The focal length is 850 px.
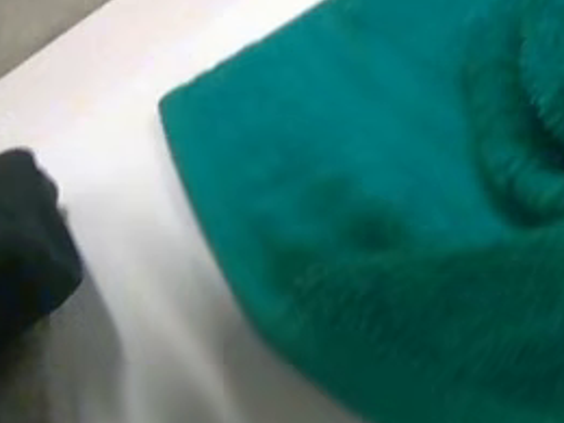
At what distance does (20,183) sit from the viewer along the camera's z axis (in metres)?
0.290

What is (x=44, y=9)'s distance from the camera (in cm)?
61.6

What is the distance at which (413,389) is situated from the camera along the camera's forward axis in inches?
8.28

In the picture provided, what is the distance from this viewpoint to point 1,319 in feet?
0.668
